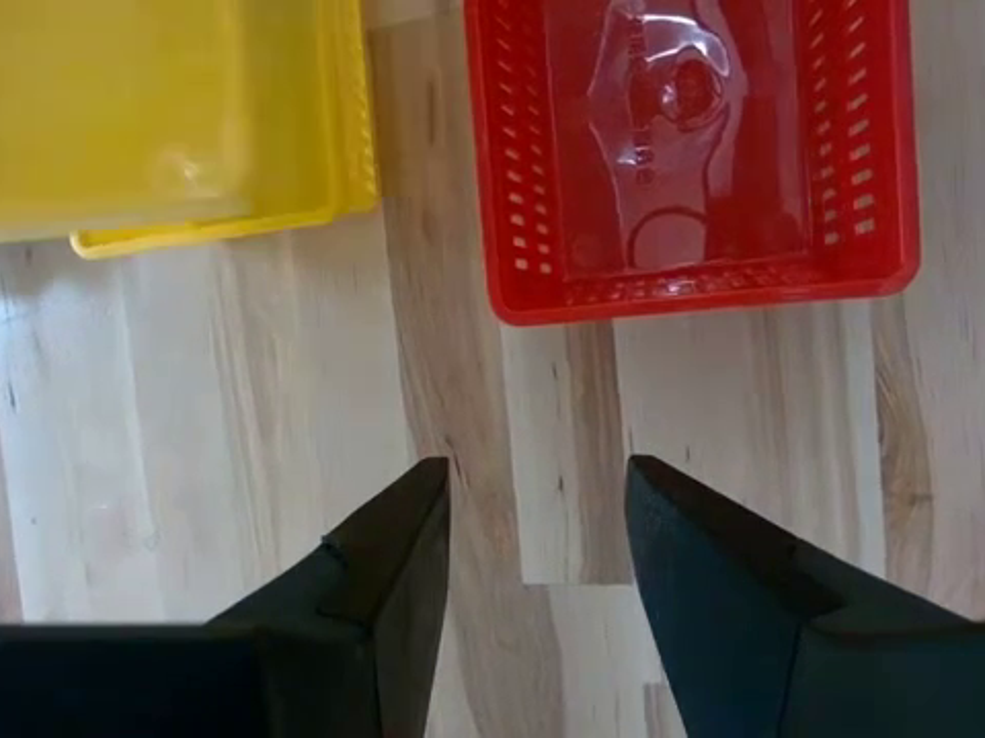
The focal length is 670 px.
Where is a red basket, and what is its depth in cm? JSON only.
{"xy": [696, 121], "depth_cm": 23.9}
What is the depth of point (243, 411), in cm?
30.0
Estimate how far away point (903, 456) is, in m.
0.232
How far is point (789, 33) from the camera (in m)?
0.229
